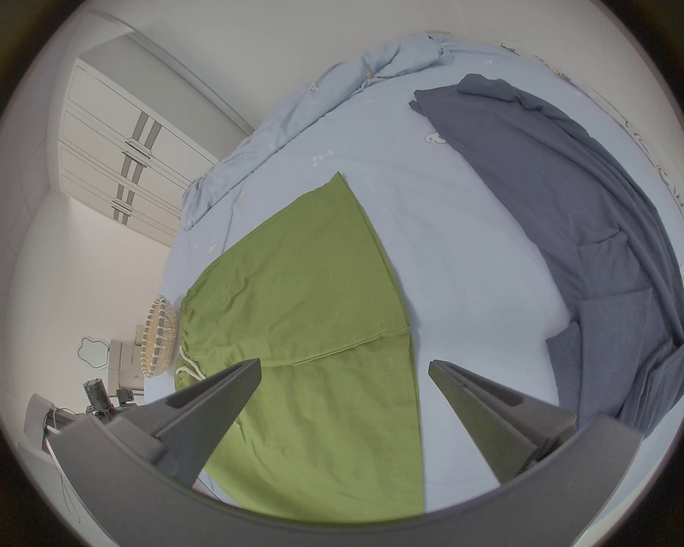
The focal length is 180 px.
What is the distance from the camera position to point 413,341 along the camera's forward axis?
0.15 metres

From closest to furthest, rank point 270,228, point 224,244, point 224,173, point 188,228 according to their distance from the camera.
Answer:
1. point 270,228
2. point 224,244
3. point 224,173
4. point 188,228

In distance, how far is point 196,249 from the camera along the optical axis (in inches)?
22.26

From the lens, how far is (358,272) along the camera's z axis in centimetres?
19.9

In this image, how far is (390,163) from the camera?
24.0 centimetres

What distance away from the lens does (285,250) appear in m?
0.28

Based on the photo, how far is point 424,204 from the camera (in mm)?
193

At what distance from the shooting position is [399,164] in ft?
0.76

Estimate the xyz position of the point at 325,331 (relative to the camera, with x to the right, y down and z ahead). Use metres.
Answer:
(-0.017, 0.059, 0.184)

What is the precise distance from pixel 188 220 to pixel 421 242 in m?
1.05

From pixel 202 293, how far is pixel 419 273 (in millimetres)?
458

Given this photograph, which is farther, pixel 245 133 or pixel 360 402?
pixel 245 133

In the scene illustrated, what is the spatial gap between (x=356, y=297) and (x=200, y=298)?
40.0 centimetres

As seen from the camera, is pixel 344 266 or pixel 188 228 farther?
pixel 188 228

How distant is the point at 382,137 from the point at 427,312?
0.30 m

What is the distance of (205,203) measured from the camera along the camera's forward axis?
65.4cm

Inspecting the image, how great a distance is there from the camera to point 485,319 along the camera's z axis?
128 millimetres

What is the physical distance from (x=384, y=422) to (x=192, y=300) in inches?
19.42

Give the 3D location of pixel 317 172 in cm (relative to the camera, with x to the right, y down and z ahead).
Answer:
(-4.6, -19.3, 32.2)

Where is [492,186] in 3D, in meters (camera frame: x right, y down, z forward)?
(0.164, -0.095, 0.154)

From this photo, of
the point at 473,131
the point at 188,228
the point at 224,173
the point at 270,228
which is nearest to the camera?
the point at 473,131

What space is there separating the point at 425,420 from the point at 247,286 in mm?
302
